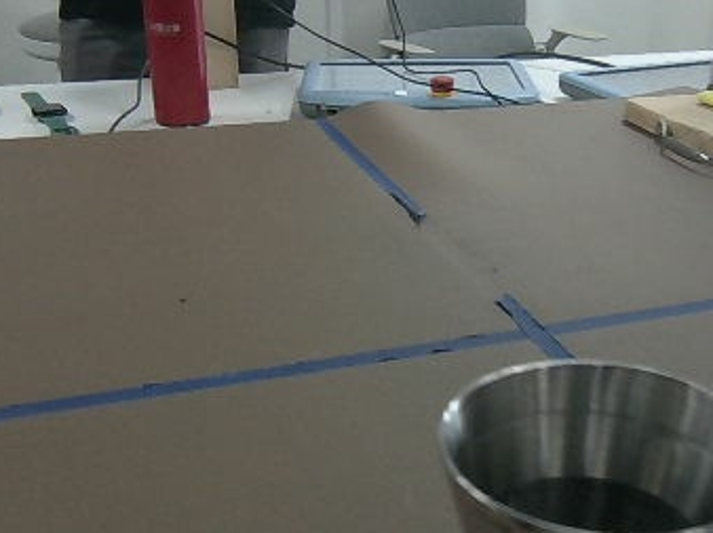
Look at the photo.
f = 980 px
Query: What's the extra depth of the surface at (39, 119) beyond the surface at (503, 462)? I need it in m.
Result: 1.053
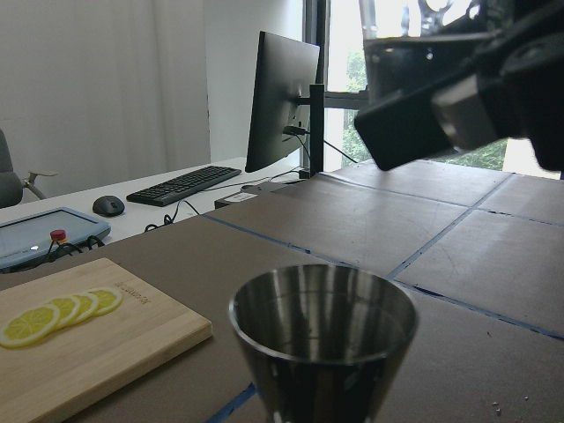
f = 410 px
Query: What's the extra depth of the surface at (207, 221) beyond the surface at (442, 324)? I need it in m.
Result: 0.305
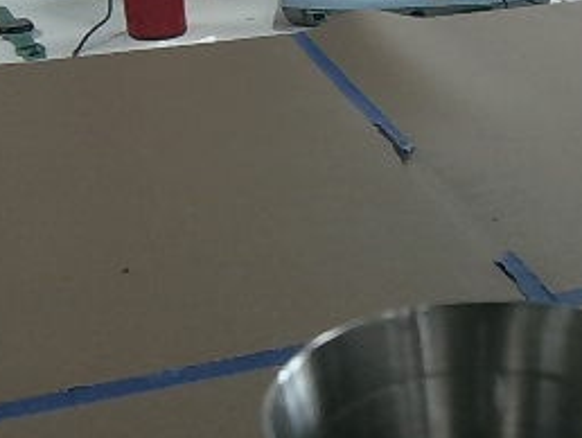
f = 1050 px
Query: What's the extra depth of the surface at (163, 150) beyond the surface at (301, 330)? I need it in m.
Result: 0.168
